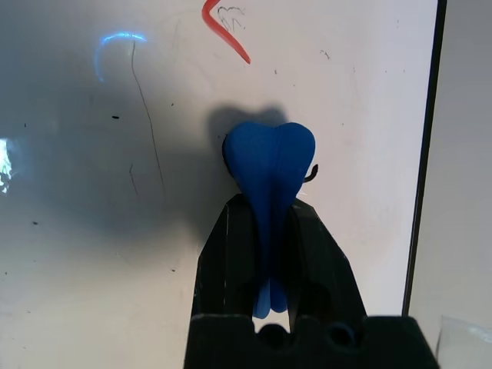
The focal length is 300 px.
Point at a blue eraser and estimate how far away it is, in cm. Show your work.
Pixel: (271, 161)
Edge pixels: (269, 125), (269, 310)
Size in pixels = 310 - 125 = 185 px
Actual size ≈ 6.8 cm
Depth = focal length × actual size / size in pixels = 300 × 6.8 / 185 = 11.0 cm
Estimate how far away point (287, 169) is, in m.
0.11
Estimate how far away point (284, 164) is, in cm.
10.8
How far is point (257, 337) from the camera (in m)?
0.06
